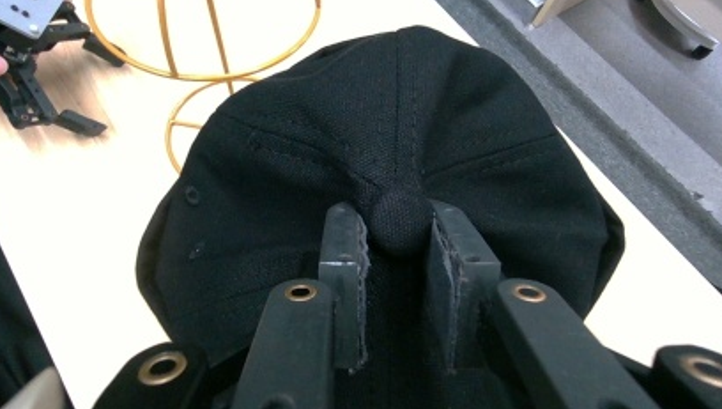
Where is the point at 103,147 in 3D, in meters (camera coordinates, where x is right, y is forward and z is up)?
(-0.273, 0.403, 0.060)

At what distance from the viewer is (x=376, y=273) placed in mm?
101

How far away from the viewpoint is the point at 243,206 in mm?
129

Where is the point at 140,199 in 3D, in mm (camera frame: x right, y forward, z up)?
(-224, 388, 5)

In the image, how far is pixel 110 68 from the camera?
443 mm

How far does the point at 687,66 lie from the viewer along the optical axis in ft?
4.84

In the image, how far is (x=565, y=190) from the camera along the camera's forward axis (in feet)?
0.43

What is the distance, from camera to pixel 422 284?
0.338 feet

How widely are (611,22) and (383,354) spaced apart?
6.187 ft

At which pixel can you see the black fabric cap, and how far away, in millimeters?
(383, 172), 105 millimeters

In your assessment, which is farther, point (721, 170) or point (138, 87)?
point (721, 170)

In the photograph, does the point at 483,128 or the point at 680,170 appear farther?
the point at 680,170

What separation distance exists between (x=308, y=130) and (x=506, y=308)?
78 millimetres

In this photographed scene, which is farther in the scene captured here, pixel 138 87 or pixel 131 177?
pixel 138 87

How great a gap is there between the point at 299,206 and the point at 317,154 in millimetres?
18

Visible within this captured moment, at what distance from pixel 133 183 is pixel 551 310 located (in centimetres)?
42.5

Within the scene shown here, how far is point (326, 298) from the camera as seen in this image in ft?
0.23

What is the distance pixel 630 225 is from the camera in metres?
0.46
